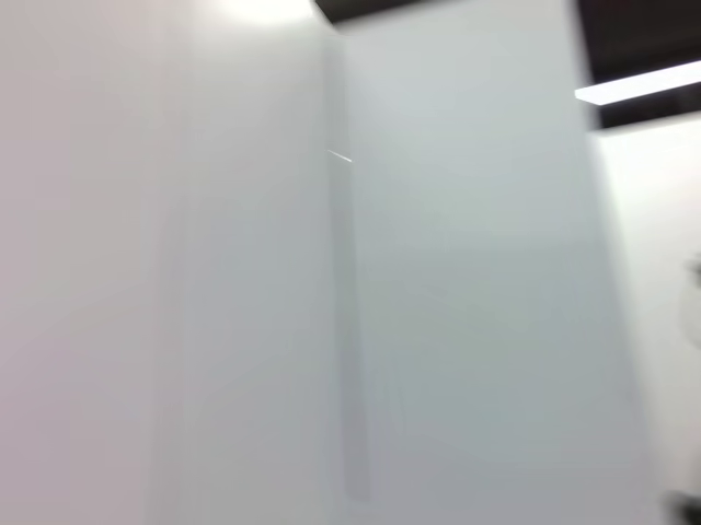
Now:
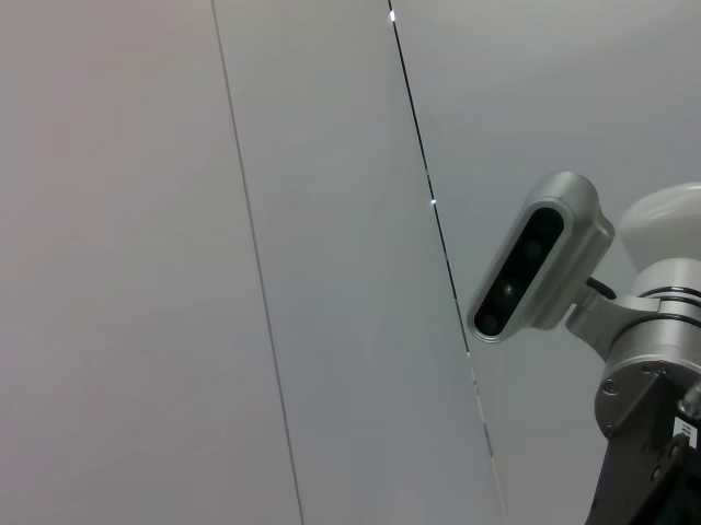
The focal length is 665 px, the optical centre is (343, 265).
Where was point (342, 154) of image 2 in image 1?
[272, 280]
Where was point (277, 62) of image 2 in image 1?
[233, 189]
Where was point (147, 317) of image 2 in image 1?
[42, 395]
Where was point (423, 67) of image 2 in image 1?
[365, 219]
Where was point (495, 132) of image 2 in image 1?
[414, 293]
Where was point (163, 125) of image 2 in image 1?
[112, 222]
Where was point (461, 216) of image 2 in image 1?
[369, 359]
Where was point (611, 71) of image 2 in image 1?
[520, 266]
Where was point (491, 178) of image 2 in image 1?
[402, 332]
